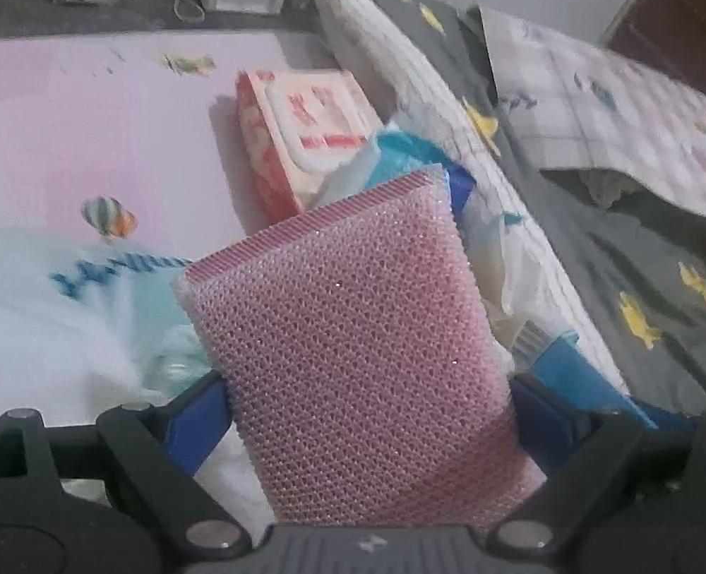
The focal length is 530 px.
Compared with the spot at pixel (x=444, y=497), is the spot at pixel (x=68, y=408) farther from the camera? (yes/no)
Yes.
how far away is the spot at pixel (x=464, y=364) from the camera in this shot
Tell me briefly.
Approximately 12.1 cm.
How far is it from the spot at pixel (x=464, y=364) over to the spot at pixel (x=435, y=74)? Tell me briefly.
roughly 38.8 cm
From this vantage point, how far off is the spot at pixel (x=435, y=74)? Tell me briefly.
About 44.5 cm from the camera.
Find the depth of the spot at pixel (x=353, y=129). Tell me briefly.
Around 40.6 cm.
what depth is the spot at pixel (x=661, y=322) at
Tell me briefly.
Close to 44.2 cm.
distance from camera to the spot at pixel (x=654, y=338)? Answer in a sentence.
The camera is 42.3 cm from the spot at pixel (x=654, y=338).
